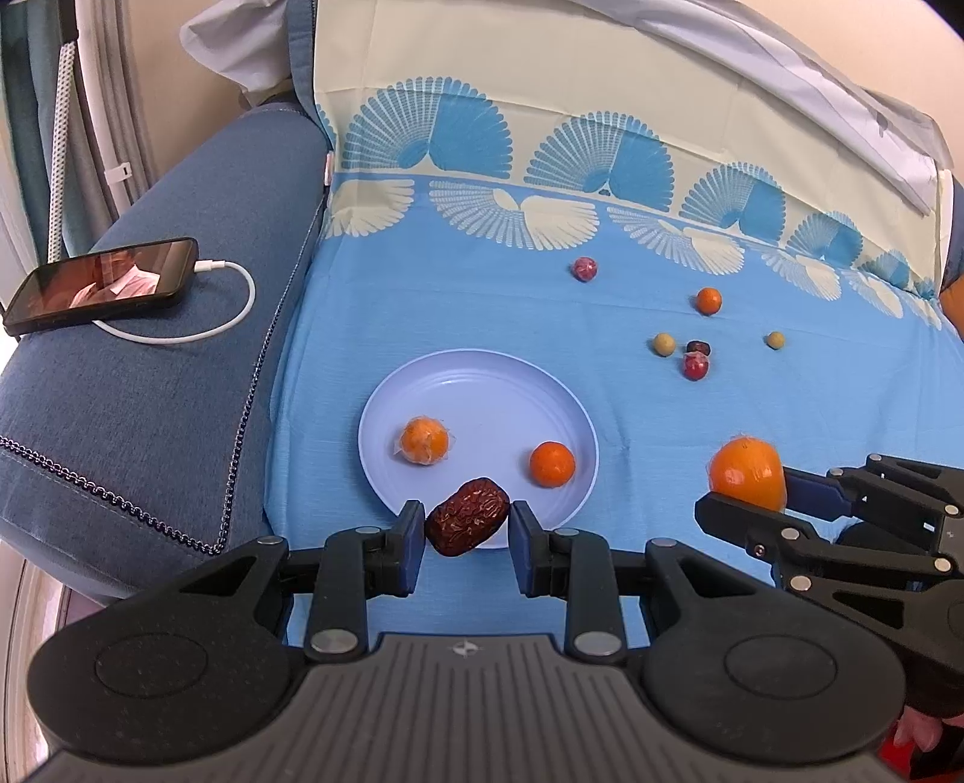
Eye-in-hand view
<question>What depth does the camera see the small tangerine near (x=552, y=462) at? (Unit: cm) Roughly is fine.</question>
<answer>35 centimetres.</answer>
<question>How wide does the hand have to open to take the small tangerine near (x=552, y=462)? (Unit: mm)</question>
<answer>38 millimetres.</answer>
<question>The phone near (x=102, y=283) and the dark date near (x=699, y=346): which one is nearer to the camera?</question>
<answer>The phone.</answer>
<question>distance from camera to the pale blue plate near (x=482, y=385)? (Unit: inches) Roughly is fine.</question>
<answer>16 inches.</answer>
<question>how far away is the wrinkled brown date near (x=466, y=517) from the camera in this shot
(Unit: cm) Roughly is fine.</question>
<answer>14 centimetres.</answer>
